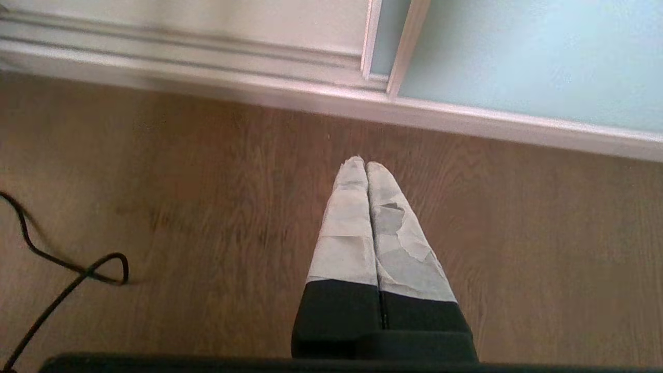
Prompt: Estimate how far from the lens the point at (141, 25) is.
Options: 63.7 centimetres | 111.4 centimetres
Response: 63.7 centimetres

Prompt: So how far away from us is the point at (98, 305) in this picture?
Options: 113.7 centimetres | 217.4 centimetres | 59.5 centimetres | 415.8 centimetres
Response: 59.5 centimetres

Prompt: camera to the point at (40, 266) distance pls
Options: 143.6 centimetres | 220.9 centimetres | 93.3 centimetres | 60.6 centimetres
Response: 60.6 centimetres

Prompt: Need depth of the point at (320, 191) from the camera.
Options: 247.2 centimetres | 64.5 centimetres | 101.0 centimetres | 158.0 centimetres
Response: 64.5 centimetres

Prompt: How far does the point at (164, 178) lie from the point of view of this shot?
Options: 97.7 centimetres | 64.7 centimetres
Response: 64.7 centimetres

